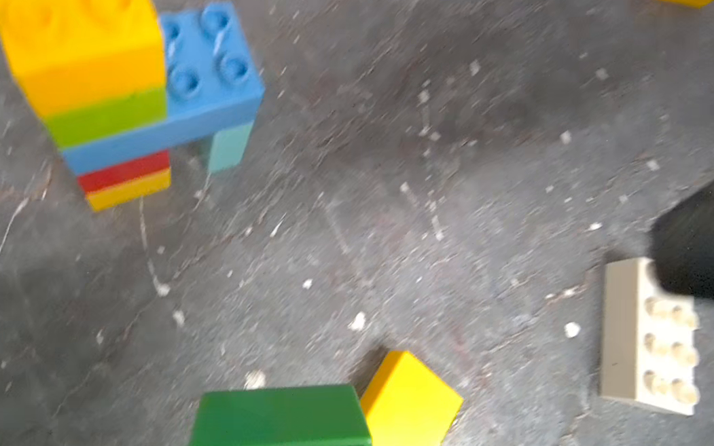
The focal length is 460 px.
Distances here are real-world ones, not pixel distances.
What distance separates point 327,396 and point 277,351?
9.6 centimetres

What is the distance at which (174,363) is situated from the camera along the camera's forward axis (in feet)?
0.542

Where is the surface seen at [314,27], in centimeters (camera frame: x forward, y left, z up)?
(22.8, 2.3, 8.9)

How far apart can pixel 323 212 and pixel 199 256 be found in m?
0.058

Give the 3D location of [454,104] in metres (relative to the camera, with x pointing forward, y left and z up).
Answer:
(0.248, -0.047, 0.056)

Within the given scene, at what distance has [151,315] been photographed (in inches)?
6.54

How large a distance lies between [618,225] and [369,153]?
144mm

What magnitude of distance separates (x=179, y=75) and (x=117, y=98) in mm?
29

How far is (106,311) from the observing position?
160 millimetres

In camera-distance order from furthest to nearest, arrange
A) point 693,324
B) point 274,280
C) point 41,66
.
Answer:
point 693,324
point 274,280
point 41,66

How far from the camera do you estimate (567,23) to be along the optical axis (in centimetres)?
29.4

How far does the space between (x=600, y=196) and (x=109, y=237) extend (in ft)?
0.815

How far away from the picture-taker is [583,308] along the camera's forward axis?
24.7 centimetres

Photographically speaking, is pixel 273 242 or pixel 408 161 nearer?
pixel 273 242

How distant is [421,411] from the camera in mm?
184

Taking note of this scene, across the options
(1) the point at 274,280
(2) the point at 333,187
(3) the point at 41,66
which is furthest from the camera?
(2) the point at 333,187

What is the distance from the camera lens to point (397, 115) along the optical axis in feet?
0.764

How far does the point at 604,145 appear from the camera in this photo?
28.0 cm

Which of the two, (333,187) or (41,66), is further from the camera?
(333,187)

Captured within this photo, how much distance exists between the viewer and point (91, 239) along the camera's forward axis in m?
0.164

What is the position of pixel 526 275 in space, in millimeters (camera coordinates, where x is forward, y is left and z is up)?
(239, -80, -25)

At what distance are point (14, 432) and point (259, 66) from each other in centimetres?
17.1

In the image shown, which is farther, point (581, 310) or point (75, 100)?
point (581, 310)
